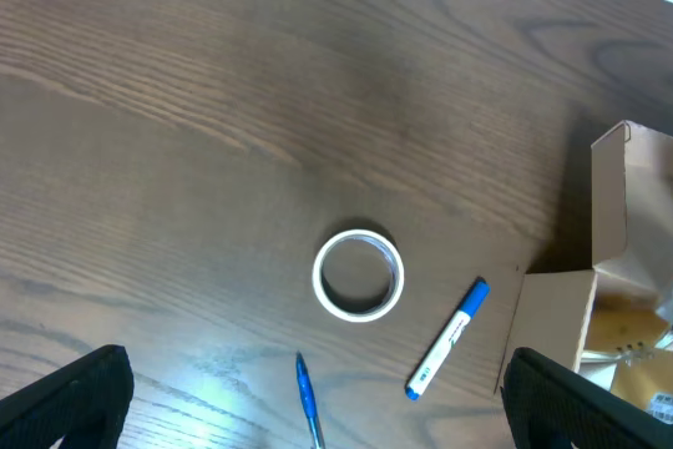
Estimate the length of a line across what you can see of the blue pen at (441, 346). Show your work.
Real size ≈ 14.2 cm
Opposite edges: (408, 397), (485, 282)
Size in pixels = √((485 - 408)² + (397 - 282)²) = 138 px
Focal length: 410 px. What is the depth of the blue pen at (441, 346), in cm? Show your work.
Depth = focal length · real size / size in pixels = 410 · 14.2 / 138 = 42.2 cm
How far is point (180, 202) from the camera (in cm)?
41.7
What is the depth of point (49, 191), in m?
0.407
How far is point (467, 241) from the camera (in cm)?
43.9
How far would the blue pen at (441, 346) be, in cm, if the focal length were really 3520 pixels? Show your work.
Depth = focal length · real size / size in pixels = 3520 · 14.2 / 138 = 362.2 cm
